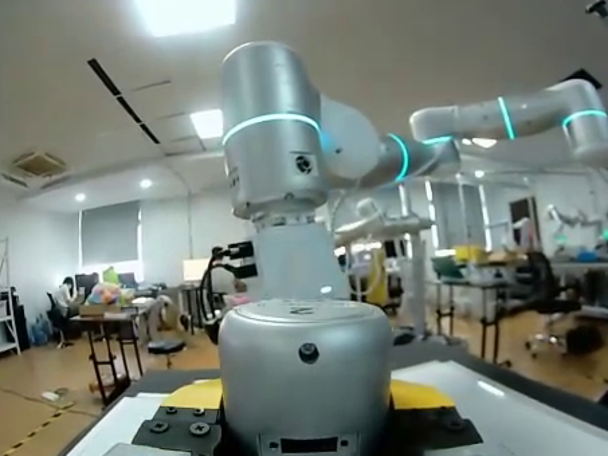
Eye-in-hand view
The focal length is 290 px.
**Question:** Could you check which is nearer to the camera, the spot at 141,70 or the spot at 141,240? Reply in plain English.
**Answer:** Should be the spot at 141,70.

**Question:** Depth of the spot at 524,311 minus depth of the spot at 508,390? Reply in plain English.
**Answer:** Around 2.75 metres deeper.

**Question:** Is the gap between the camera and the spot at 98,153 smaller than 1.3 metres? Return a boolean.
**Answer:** False

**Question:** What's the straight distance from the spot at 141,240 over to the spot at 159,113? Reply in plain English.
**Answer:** 2.42 metres

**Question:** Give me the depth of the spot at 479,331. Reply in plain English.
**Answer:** Depth: 2.51 metres.

